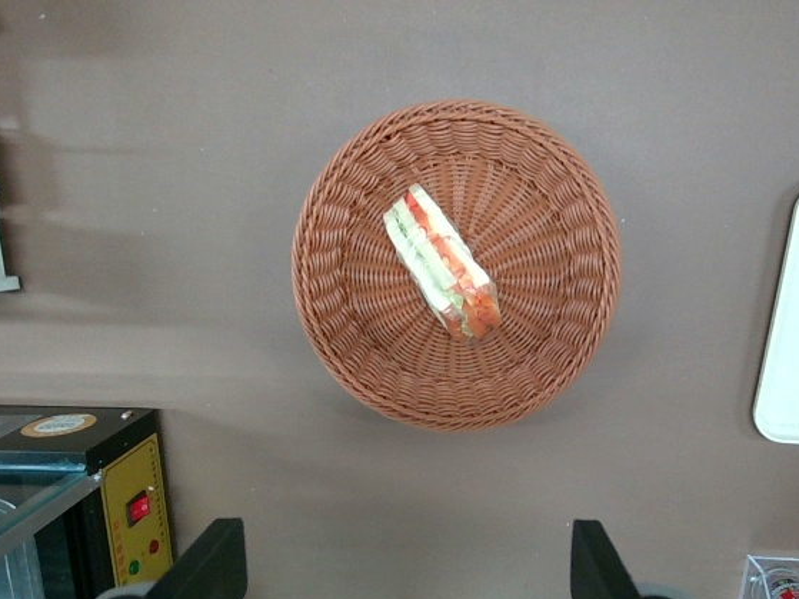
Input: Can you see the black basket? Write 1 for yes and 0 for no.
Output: 0
Input: How far am I from the basket @ (566, 345), measured at the fingertips in cm?
Output: 38.6
